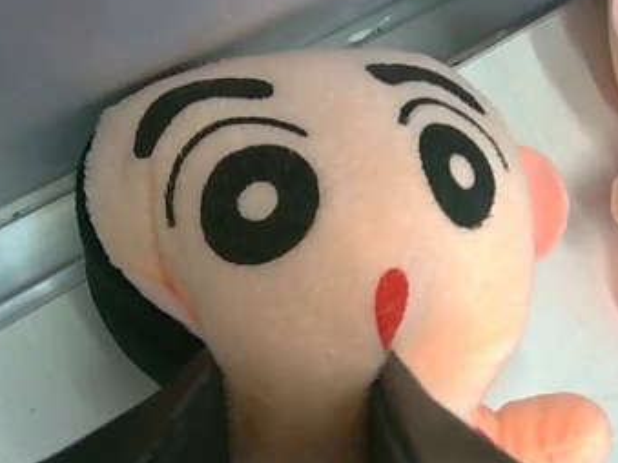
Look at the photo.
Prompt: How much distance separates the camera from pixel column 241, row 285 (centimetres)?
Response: Pixel column 241, row 285 sits about 13.5 cm away.

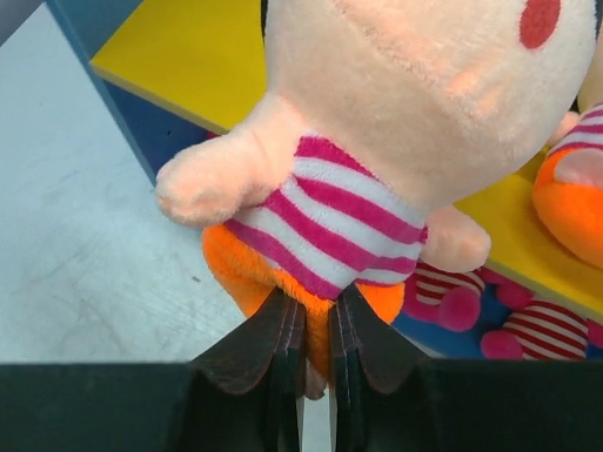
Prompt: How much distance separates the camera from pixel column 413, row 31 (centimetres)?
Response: Pixel column 413, row 31 sits about 9.8 cm away.

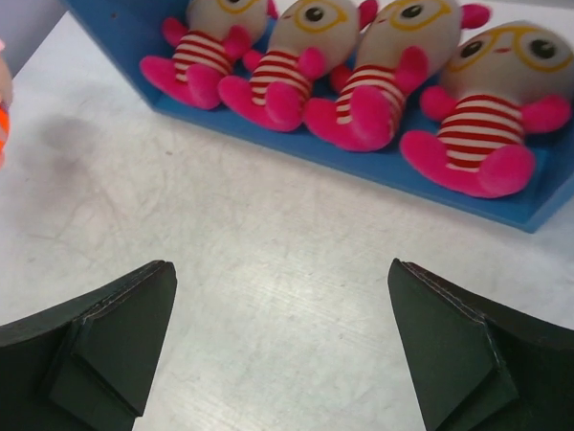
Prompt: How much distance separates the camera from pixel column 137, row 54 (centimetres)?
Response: Pixel column 137, row 54 sits about 47.9 cm away.

